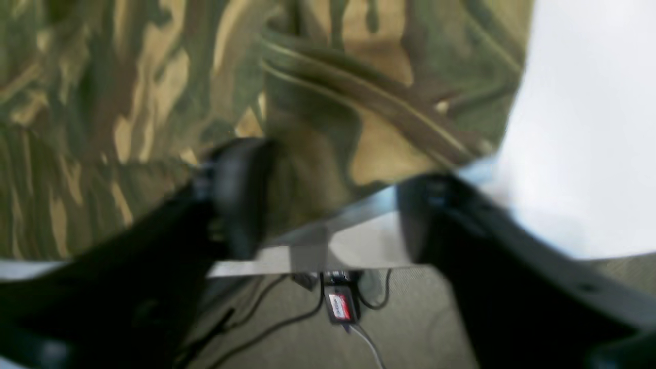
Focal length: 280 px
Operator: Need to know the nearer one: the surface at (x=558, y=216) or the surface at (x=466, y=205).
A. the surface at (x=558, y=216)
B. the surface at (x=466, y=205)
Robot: B
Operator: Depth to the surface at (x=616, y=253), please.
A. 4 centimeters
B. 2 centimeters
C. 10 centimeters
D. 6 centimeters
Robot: C
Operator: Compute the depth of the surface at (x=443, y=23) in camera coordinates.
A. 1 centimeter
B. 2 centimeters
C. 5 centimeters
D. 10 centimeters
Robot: D
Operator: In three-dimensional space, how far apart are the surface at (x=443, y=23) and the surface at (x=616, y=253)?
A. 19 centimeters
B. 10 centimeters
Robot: B
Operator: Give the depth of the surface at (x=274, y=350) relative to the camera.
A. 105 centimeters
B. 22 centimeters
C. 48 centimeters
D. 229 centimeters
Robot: A
